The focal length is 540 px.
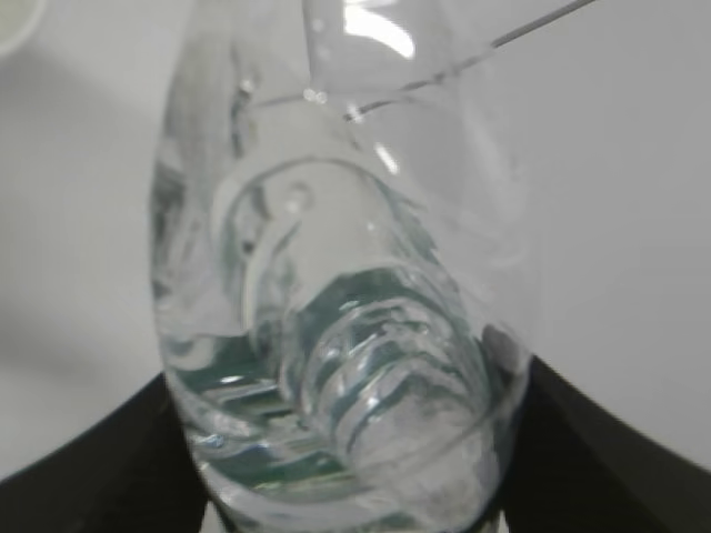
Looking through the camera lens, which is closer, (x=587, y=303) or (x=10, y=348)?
(x=10, y=348)

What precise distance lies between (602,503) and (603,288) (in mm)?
295

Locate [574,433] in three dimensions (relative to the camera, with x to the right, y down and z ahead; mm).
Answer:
(31, 27, 78)

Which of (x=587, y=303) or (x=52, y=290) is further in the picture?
(x=587, y=303)

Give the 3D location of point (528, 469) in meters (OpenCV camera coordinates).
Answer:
(0.029, 0.037, 0.092)

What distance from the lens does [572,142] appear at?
36.6cm

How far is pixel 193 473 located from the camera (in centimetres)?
9.8

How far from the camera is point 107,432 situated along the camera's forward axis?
8.1 cm

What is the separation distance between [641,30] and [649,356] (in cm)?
21.5

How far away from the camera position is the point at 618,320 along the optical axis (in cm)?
32.5

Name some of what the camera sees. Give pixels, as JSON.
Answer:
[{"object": "bottle", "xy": [334, 334]}]

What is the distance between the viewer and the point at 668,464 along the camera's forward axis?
2.78 inches

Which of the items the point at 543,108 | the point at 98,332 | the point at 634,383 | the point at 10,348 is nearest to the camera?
the point at 10,348

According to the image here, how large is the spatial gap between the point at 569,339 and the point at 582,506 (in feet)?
0.928

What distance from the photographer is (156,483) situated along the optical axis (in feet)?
0.262

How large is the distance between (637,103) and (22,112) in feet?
1.139

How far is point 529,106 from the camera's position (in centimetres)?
38.4

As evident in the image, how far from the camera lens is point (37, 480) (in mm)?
69
